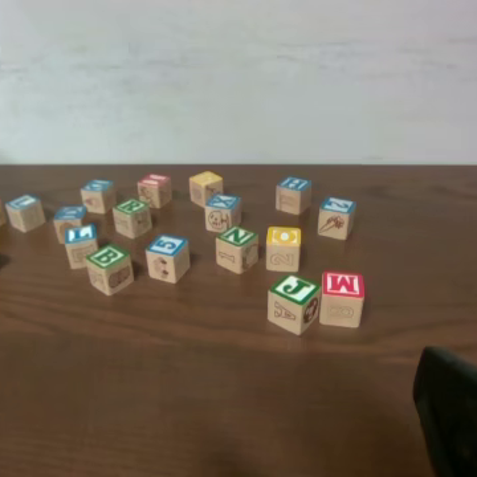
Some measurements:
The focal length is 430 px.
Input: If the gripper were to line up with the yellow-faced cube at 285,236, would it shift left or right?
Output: right
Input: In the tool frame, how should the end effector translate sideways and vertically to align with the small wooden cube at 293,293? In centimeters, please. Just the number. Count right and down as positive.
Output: [+7.8, +10.2]
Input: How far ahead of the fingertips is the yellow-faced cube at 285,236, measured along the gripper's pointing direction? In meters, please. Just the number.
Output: 0.285
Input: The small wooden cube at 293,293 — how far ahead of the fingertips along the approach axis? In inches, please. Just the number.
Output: 8.1
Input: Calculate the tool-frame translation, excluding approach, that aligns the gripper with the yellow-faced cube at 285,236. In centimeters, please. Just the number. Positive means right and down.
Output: [+8.7, +9.1]
